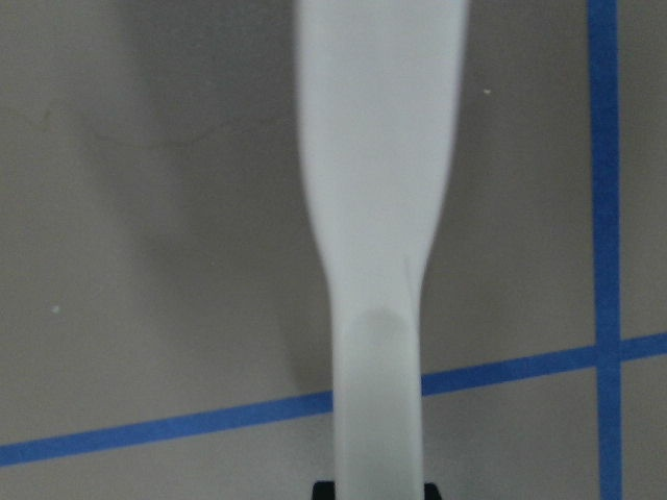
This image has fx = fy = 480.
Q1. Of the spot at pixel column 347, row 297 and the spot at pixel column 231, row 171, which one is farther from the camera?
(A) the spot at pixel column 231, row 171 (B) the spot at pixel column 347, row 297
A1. A

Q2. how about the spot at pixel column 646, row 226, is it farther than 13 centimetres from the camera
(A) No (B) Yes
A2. B

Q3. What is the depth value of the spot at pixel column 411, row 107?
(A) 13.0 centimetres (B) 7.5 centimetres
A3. A

